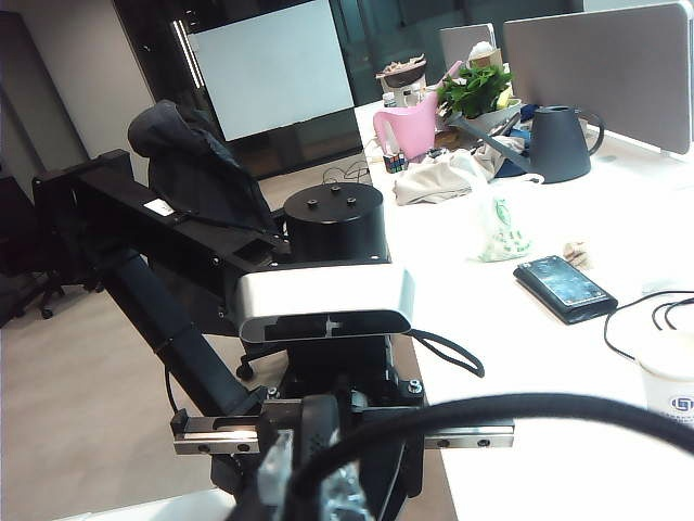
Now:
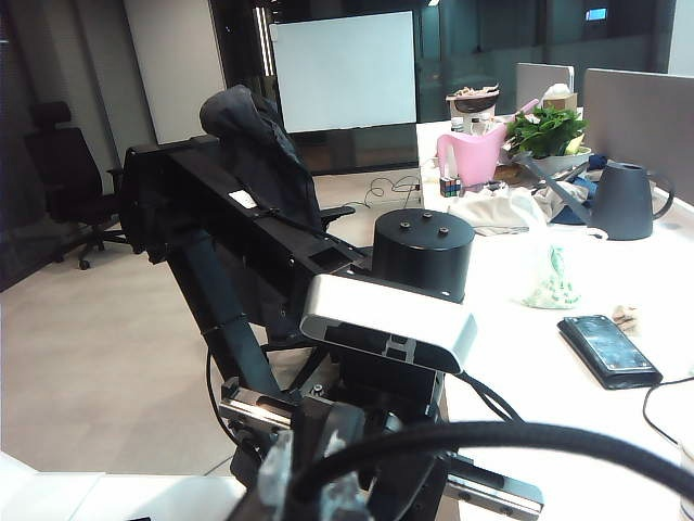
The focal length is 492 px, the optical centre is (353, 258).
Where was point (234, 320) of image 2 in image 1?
[183, 332]
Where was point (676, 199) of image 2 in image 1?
[606, 131]
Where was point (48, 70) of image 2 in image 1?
out of view
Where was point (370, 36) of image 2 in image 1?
[291, 29]
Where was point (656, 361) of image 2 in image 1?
[610, 289]
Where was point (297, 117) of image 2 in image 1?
[236, 123]
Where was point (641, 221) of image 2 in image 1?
[578, 160]
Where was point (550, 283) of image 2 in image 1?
[500, 235]
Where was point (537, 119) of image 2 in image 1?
[463, 80]
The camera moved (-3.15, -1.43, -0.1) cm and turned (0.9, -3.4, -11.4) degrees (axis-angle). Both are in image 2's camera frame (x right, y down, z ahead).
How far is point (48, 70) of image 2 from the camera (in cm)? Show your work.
Match in image 1: out of view, so can't triangulate
Depth by eye ≈ 375.2 cm
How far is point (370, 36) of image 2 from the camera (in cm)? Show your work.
Match in image 1: (291, 29)
Lens distortion: small
Corrected for the turn = (291, 29) rotated by (-0.9, 3.4, 11.4) degrees = (366, 34)
Parallax in x = 366 − 370 = -4 px, too small to triangulate
Depth by eye ≈ 425.8 cm
